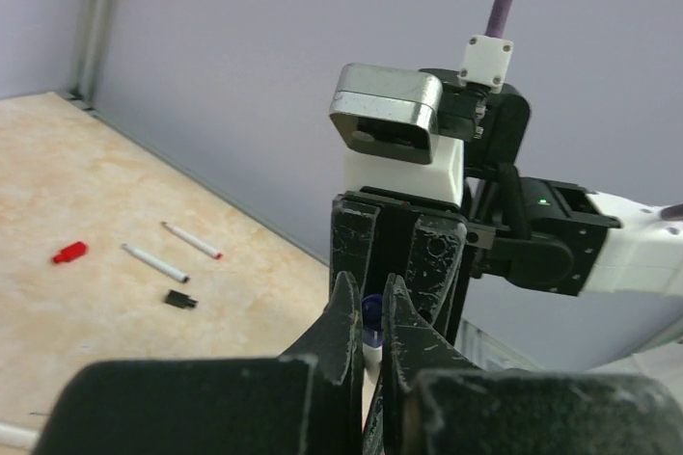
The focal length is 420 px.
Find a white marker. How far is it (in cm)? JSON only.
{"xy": [137, 253], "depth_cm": 48.8}
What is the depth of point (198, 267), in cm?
52.6
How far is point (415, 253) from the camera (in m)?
0.183
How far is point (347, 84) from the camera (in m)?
0.164
